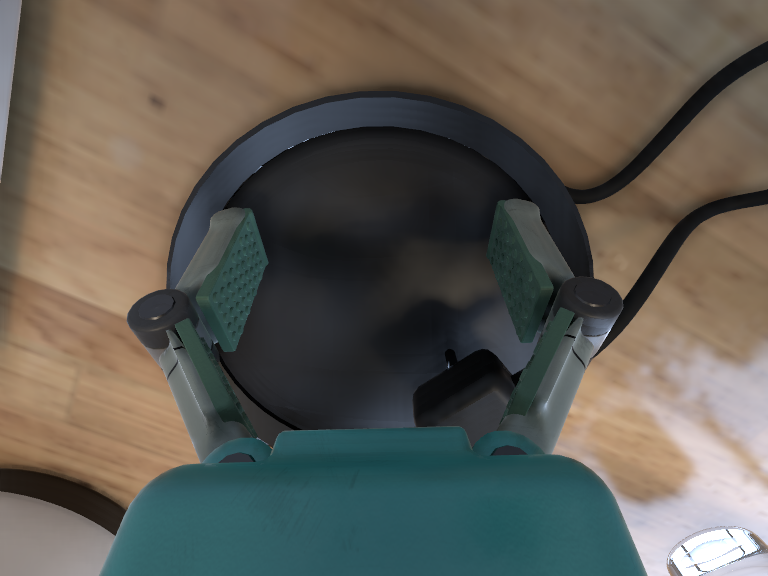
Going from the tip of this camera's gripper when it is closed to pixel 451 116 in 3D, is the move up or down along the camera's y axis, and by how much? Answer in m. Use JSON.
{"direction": "up", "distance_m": 0.042}

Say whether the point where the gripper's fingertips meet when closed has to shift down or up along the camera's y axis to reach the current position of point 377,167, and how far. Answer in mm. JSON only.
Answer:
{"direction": "up", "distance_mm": 28}

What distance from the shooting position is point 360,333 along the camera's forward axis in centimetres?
17.2

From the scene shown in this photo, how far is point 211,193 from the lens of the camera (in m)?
0.143

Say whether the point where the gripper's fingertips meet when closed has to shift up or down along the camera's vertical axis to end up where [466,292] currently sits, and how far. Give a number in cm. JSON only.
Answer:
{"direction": "down", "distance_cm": 1.9}

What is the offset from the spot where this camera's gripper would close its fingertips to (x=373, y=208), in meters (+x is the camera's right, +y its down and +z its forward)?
(-0.001, -0.014, 0.014)

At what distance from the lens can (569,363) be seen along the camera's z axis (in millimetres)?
88

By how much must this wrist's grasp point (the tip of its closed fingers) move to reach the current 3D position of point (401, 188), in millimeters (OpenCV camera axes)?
(10, -21, 11)

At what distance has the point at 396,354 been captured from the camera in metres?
0.177

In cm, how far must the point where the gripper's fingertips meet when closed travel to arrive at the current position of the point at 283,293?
5.4

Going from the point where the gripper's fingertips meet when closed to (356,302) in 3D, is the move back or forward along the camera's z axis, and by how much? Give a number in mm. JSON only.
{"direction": "forward", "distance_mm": 31}

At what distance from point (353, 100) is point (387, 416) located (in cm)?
14.4

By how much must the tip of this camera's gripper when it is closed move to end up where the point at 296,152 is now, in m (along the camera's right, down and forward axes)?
(-0.030, -0.034, 0.007)

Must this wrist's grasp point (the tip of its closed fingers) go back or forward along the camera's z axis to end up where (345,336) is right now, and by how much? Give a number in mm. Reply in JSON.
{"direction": "forward", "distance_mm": 38}

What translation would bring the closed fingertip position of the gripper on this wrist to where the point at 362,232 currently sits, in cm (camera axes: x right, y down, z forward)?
(-0.6, -0.5, 1.8)

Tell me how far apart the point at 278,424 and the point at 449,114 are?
163 mm

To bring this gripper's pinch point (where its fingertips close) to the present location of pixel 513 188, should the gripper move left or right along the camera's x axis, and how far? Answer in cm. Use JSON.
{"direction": "right", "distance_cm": 5.4}

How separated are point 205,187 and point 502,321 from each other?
0.134m

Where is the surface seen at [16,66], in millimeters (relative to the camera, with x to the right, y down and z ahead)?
(-139, -84, 143)

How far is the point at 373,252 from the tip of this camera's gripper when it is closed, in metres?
0.021
